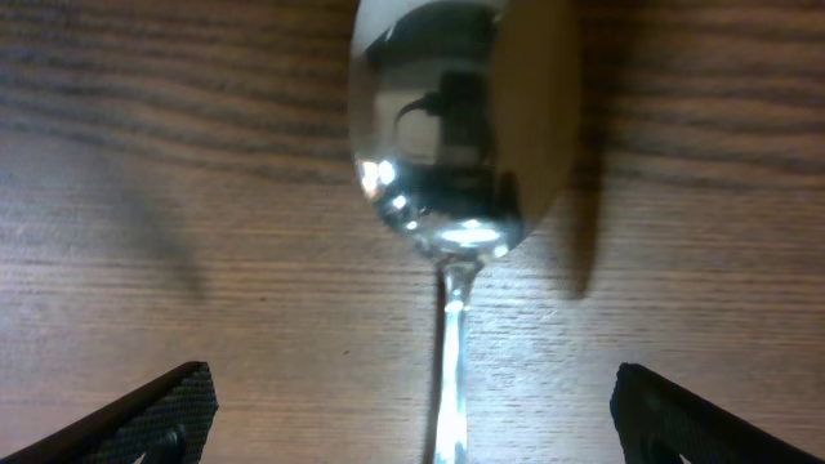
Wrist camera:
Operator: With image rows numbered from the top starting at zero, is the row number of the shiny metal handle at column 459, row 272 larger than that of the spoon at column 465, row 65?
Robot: yes
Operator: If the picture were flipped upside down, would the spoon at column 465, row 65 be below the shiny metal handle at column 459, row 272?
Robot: yes
